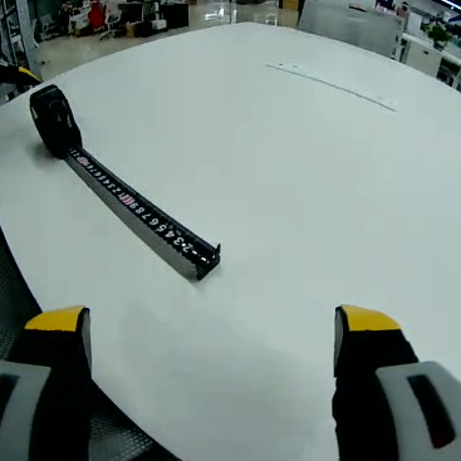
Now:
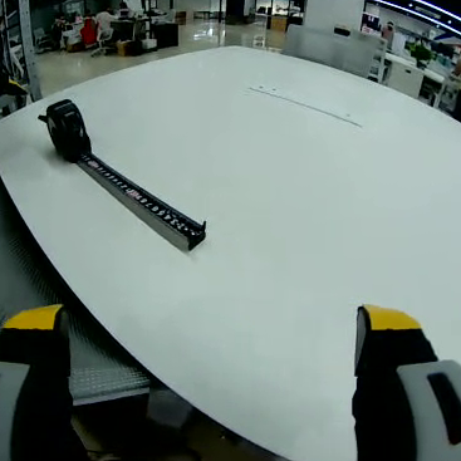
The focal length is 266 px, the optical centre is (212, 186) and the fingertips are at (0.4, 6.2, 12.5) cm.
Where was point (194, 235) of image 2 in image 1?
[204, 261]
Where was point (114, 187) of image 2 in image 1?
[106, 191]
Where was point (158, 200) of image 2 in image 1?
[158, 210]
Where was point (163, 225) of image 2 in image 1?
[164, 245]
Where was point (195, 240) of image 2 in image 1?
[205, 268]
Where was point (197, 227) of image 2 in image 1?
[209, 251]
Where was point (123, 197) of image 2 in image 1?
[115, 204]
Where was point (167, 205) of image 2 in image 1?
[170, 217]
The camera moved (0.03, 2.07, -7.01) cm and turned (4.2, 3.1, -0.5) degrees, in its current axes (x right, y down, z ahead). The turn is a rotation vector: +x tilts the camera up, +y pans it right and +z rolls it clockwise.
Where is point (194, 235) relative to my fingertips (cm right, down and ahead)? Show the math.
Match in image 1: (204, 261)
Lens distortion: small
With the camera's turn undone = (204, 261) rotated by (-4.2, -3.1, 0.5) degrees = (188, 283)
Disparity in y = 283 - 235 = 48 px
Pixels from centre = 283 - 186 = 97 px
Depth = (focal length × move down - pixels from centre × move ahead) / disparity = (266 × 2.07 - 97 × (-7.01)) / 48 = (550.62 - (-679.97)) / 48 = 1230.59 / 48 = 25.6 cm
Right of the camera = (x - centre x) × depth / focal length = (194 - 212) × 25.6 / 266 = -1.7 cm
Down from the camera = (y - centre y) × depth / focal length = (235 - 186) × 25.6 / 266 = 4.7 cm
Offset = (right, down, depth) - fingertips = (-1.7, 4.7, 25.6) - (0.4, 6.2, 12.5) = (-2.1, -1.5, 13.1) cm
Would closing now pinch that exact spot? no
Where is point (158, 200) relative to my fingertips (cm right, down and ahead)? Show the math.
Match in image 1: (158, 210)
Lens distortion: small
With the camera's turn undone = (158, 210) rotated by (-4.2, -3.1, 0.5) degrees = (142, 230)
Disparity in y = 230 - 200 = 30 px
Pixels from centre = 230 - 186 = 44 px
Depth = (focal length × move down - pixels from centre × move ahead) / disparity = (266 × 2.07 - 44 × (-7.01)) / 30 = (550.62 - (-308.44)) / 30 = 859.06 / 30 = 28.6 cm
Right of the camera = (x - centre x) × depth / focal length = (158 - 212) × 28.6 / 266 = -5.8 cm
Down from the camera = (y - centre y) × depth / focal length = (200 - 186) × 28.6 / 266 = 1.5 cm
Offset = (right, down, depth) - fingertips = (-5.8, 1.5, 28.6) - (0.4, 6.2, 12.5) = (-6.2, -4.7, 16.1) cm
Would closing now pinch that exact spot? no
